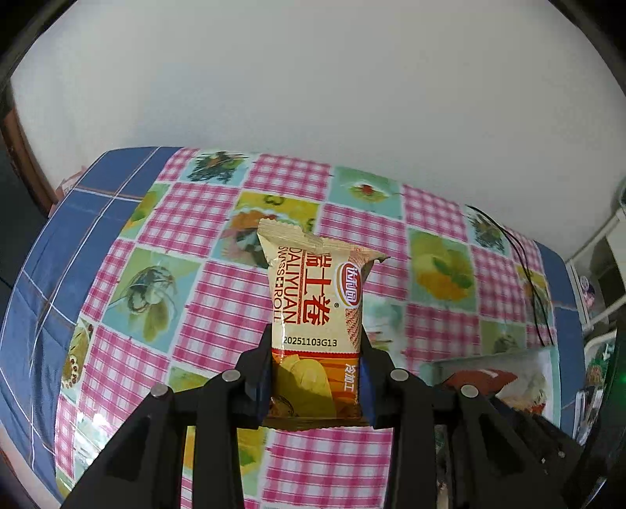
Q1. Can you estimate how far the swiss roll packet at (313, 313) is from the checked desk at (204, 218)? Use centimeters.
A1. roughly 26.6 cm

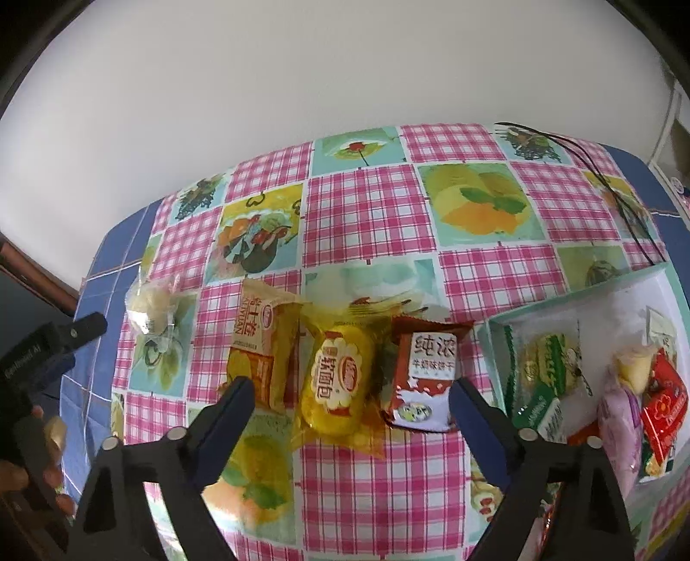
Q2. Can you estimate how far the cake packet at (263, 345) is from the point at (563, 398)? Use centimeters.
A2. roughly 22.7 cm

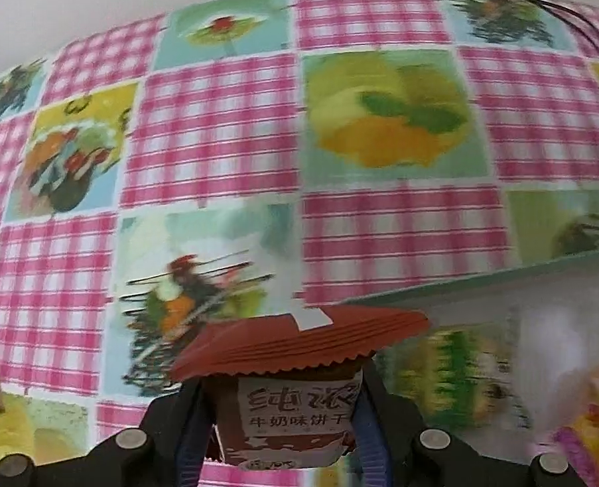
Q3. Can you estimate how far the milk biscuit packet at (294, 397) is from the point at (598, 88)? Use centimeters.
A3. roughly 32.6 cm

